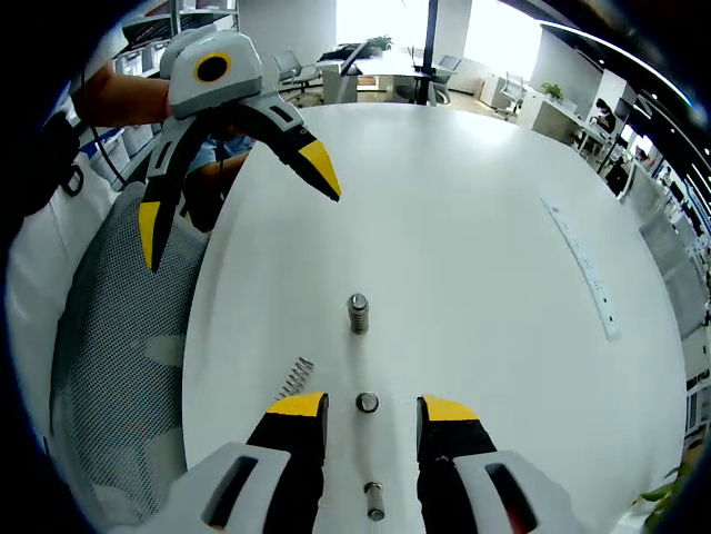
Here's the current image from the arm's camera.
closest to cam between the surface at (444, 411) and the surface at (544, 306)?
the surface at (444, 411)

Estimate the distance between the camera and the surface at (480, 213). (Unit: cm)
~30.7 cm

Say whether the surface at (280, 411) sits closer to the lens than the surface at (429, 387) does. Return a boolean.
true

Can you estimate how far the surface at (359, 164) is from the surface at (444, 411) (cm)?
~37.2 cm

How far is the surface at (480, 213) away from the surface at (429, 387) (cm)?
~25.4 cm

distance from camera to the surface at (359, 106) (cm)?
~51.9 cm

